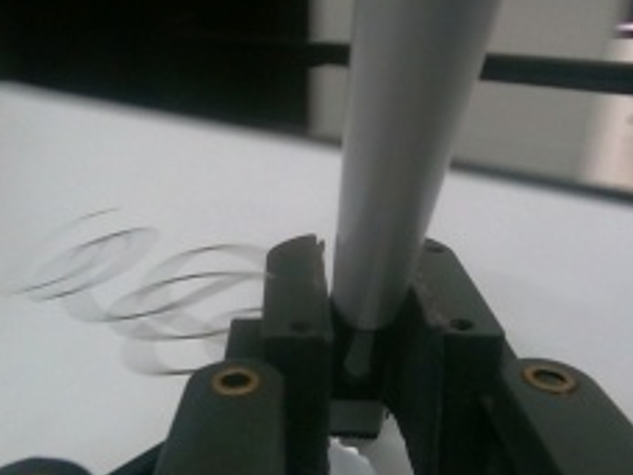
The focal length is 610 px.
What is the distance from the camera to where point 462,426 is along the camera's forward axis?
7.7 centimetres

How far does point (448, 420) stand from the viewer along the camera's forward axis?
3.01 inches

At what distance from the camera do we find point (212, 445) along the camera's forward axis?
0.060 m

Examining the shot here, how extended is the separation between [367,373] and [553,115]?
1492mm

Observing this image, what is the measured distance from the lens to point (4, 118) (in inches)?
8.97

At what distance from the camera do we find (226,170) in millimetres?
168

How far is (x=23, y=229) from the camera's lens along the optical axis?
188 millimetres

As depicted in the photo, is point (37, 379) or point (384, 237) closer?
point (384, 237)

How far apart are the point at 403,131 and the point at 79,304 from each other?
129 millimetres

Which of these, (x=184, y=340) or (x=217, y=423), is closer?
(x=217, y=423)

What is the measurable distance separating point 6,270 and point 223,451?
150 millimetres

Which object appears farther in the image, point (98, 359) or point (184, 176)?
point (184, 176)

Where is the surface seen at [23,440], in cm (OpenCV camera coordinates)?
(-7.3, 5.0, 14.6)

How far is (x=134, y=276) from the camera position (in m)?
0.160

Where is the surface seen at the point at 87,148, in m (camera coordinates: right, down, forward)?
(-0.076, -0.029, 0.197)

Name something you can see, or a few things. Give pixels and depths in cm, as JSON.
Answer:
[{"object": "grey marker", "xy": [409, 115], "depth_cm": 5.8}]

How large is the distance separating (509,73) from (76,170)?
0.842 meters

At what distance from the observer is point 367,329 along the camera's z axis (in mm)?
91
